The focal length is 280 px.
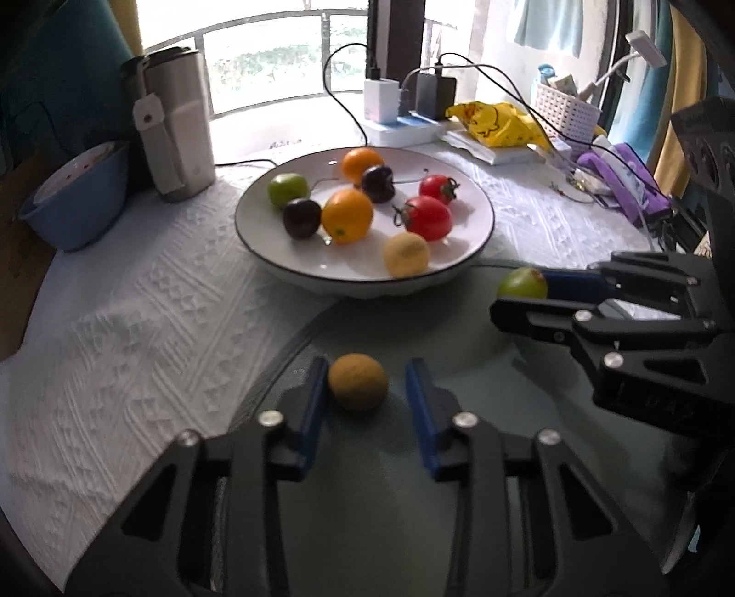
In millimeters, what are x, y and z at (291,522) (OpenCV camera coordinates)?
(-30, 93, 84)

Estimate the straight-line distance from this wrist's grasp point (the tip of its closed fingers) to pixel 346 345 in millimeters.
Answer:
17

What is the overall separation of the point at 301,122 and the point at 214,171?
1.528 metres

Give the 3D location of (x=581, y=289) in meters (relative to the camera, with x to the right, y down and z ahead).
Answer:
(0.113, -0.004, 0.115)

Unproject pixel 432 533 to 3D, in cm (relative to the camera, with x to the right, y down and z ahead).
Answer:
(2.8, 9.7, 8.2)

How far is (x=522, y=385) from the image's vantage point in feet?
0.406

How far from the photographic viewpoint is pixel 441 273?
0.131 metres

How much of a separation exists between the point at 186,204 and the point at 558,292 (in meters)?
0.315

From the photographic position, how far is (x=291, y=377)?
0.420 ft

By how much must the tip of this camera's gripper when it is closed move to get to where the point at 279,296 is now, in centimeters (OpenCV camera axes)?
(-5.0, -3.5, 3.1)

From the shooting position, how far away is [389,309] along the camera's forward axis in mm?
155

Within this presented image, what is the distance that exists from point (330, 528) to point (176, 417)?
3.60 inches

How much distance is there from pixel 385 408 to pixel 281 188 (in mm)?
160

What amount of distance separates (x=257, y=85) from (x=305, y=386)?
189.5 cm

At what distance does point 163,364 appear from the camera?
126 mm

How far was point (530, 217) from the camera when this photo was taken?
224 millimetres

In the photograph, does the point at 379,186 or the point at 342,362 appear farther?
the point at 379,186

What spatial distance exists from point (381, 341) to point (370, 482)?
7.0 centimetres

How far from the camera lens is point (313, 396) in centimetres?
9.2

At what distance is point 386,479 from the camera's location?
9.9 cm

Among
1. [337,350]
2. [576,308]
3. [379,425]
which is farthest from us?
[337,350]

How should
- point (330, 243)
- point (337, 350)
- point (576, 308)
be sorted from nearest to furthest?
point (576, 308)
point (337, 350)
point (330, 243)

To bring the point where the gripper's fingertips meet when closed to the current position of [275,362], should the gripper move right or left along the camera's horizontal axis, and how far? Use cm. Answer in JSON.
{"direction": "left", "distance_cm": 4.4}

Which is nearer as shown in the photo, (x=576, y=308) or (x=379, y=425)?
(x=576, y=308)

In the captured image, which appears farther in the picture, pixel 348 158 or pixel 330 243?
pixel 348 158

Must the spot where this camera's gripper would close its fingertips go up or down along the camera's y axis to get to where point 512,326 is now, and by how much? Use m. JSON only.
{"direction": "up", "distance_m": 0.020}

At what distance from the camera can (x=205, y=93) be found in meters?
0.192
